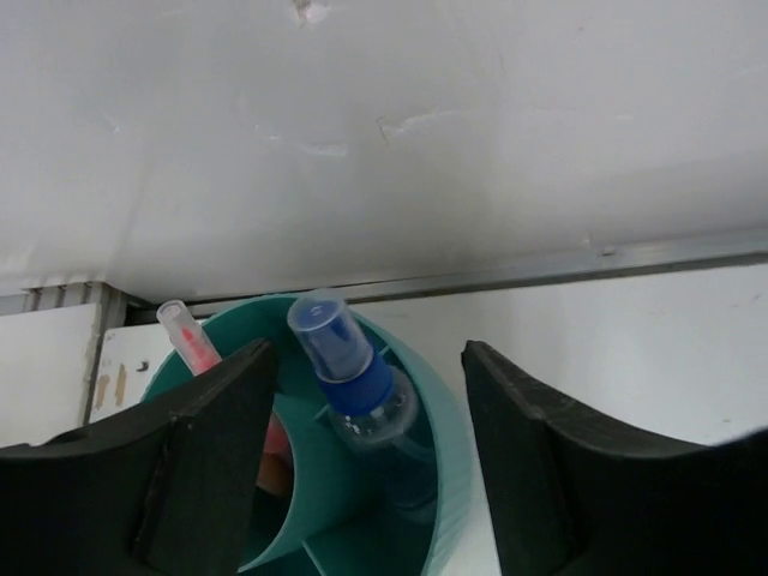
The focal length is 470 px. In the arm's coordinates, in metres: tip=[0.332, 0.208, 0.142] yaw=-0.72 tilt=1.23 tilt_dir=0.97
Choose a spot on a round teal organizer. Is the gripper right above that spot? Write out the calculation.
Round teal organizer: pixel (337, 528)
Spot straight below the gripper: (368, 345)
Gap right in the image ≈ -0.035 m
Gap up in the image ≈ -0.062 m
Image right, in the arm's axes = (cos(yaw), sin(yaw)) = (cos(-0.72), sin(-0.72)) = (0.752, -0.659)
Image up, in the arm's axes = (-sin(yaw), cos(yaw)) = (0.659, 0.752)
Move = gap right × image right + gap up × image up = -0.035 × (0.752, -0.659) + (-0.062) × (0.659, 0.752) = (-0.067, -0.024) m
Target = tip + move = (0.332, 0.208) + (-0.067, -0.024) = (0.265, 0.184) m
Length of the move = √((-0.067)² + (-0.024)²) = 0.071 m
Lined up (within 0.02 m)? 0.071 ≥ 0.02, so no
